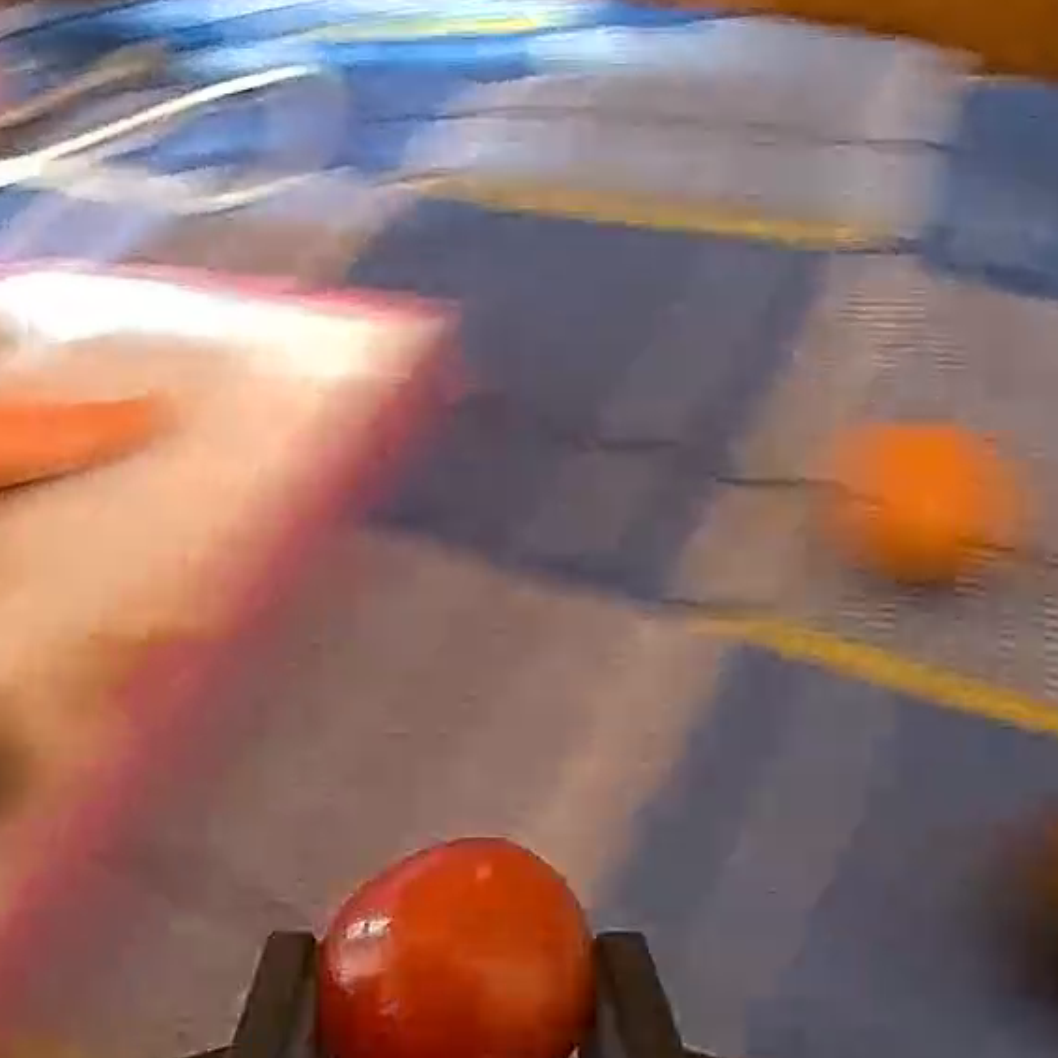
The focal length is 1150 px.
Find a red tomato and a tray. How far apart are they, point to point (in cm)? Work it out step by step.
Red tomato: at (453, 976), depth ≈ 10.5 cm
Tray: at (103, 832), depth ≈ 22.7 cm
Offset across the image ≈ 7.2 cm
Depth offset = 22.7 - 10.5 = 12.2 cm
Straight-line distance = √(offset across the image² + depth offset²) = √(7.2² + 12.2²) = 14.2 cm
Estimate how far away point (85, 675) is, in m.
0.268
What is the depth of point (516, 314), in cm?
33.7
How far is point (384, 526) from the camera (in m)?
0.288
